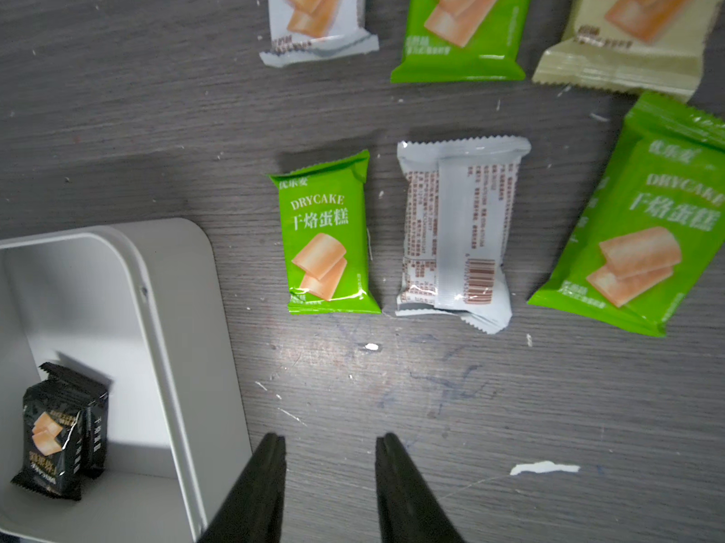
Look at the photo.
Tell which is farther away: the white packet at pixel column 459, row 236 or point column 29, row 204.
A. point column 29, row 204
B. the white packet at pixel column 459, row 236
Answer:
A
